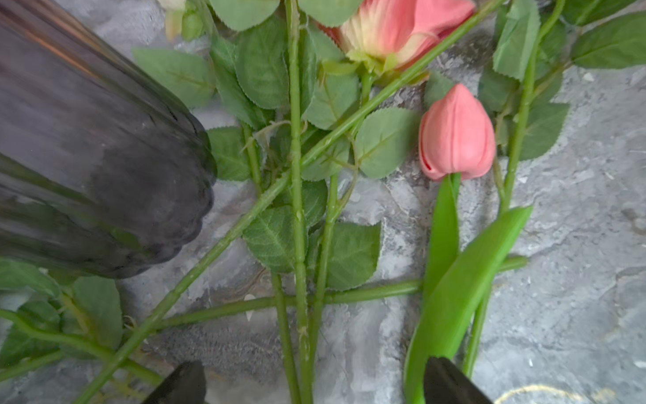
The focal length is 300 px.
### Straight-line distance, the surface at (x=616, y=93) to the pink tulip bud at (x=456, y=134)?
11.9 centimeters

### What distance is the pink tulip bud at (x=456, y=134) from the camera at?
14.2 centimeters

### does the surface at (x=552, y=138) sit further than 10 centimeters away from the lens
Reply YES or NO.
YES

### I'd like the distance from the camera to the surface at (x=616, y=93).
18.0 centimeters

